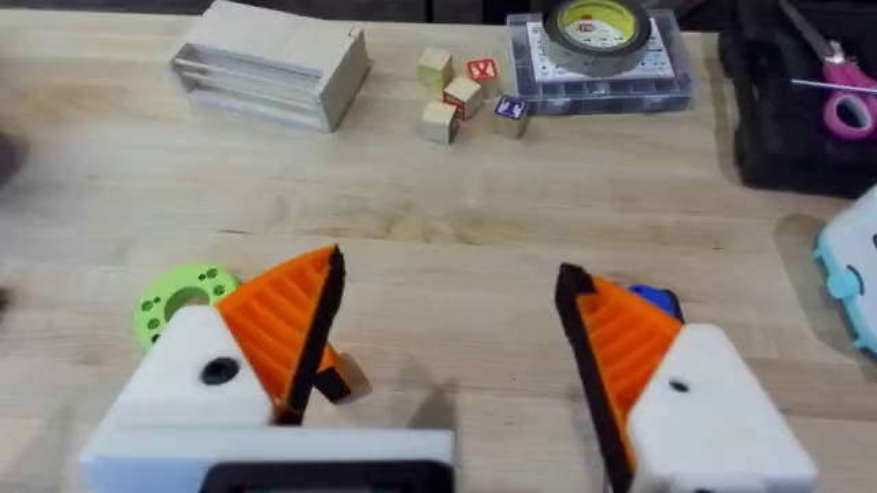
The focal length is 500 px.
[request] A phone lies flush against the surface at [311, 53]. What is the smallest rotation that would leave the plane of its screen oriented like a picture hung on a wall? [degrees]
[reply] 89
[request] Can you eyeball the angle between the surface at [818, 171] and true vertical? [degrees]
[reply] 2
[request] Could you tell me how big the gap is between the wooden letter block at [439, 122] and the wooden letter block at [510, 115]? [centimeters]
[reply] 3.4
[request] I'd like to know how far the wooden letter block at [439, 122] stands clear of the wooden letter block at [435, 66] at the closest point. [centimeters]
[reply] 4.9
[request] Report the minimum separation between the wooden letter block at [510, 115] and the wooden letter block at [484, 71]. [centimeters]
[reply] 3.1
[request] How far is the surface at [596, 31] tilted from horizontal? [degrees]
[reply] 5
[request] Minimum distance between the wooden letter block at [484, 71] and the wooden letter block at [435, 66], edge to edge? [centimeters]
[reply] 1.8
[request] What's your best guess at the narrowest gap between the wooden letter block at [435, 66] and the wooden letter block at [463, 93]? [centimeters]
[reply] 2.1
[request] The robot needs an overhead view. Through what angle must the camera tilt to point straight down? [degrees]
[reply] 29
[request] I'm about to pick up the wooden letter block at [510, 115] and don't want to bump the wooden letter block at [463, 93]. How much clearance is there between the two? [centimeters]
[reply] 2.4
